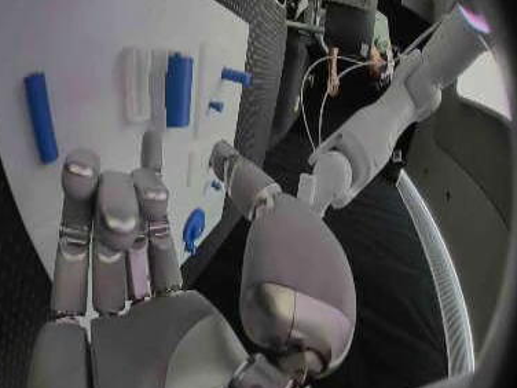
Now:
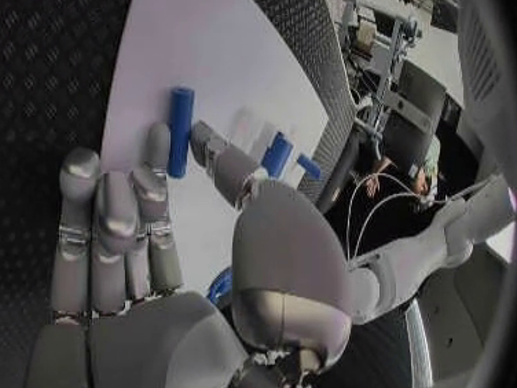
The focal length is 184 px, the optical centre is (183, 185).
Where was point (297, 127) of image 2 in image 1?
[207, 43]
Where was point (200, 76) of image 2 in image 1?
[62, 45]
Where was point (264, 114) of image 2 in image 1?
[154, 45]
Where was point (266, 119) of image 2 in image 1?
[155, 47]
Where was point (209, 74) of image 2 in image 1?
[71, 38]
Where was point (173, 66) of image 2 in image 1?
[33, 51]
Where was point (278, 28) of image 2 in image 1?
out of view
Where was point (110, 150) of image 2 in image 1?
[8, 151]
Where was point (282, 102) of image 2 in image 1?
[173, 25]
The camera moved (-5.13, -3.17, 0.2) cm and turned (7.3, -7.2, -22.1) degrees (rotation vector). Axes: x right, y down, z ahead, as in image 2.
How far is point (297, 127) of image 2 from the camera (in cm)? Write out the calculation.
Same point in image 1: (207, 43)
Lens distortion: too large to triangulate
Estimated depth ≈ 22.3 cm
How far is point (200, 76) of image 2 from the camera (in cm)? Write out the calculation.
Same point in image 1: (62, 45)
Lens distortion: too large to triangulate
Estimated depth ≈ 11.8 cm
